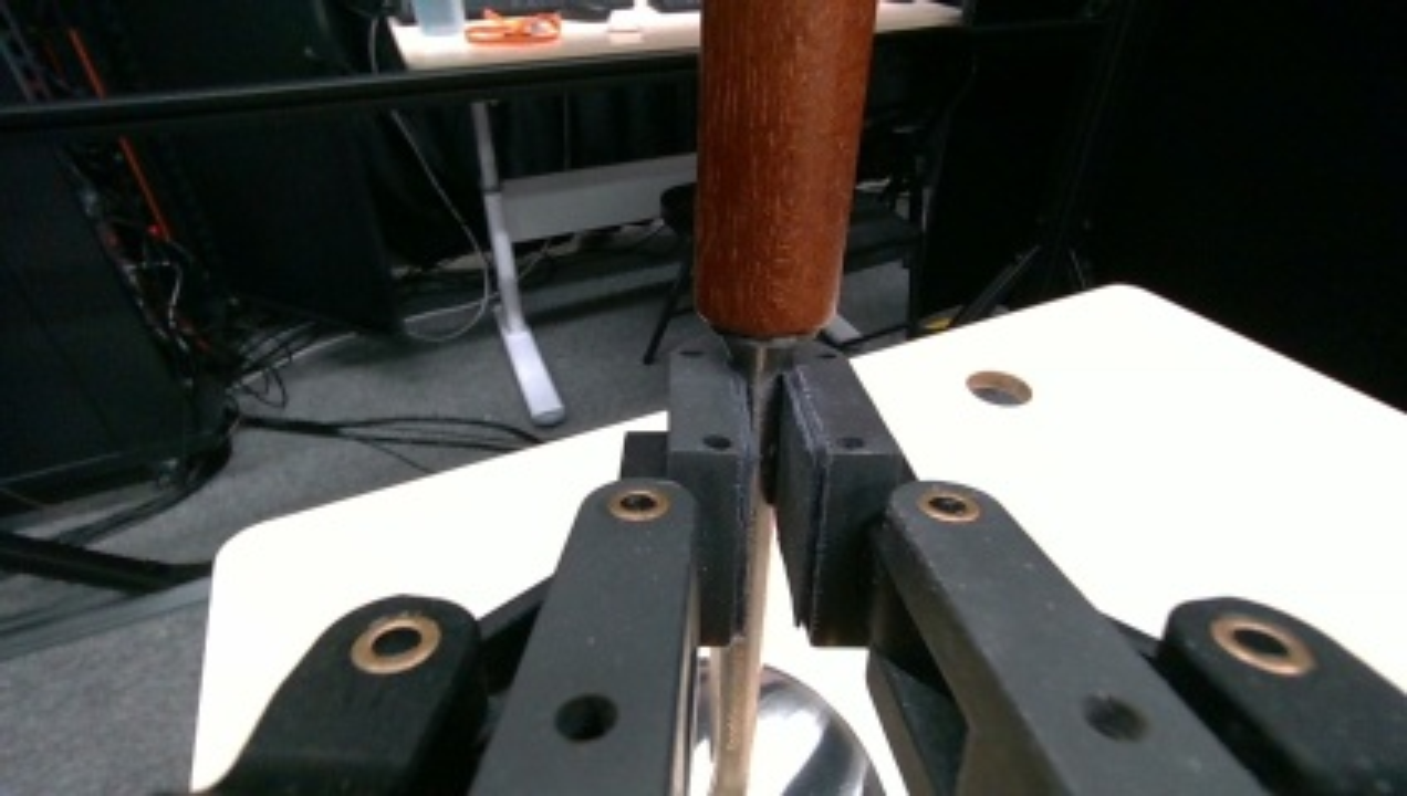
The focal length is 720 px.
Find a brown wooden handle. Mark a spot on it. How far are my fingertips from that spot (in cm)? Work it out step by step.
Where the fingertips would meet: at (768, 411), depth: about 11.2 cm
Brown wooden handle: at (784, 67), depth: about 8.3 cm
Ahead = object depth - fingertip depth = 8.3 - 11.2 = -2.9 cm
Right of the fingertips: about 0.0 cm
Down from the fingertips: about -4.0 cm
Distance = sqrt(ahead^2 + right^2 + down^2) = sqrt((-2.9)^2 + 0.0^2 + (-4.0)^2) = 4.9 cm
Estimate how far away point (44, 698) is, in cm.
103.1
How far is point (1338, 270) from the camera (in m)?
1.168
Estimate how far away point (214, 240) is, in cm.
173.4
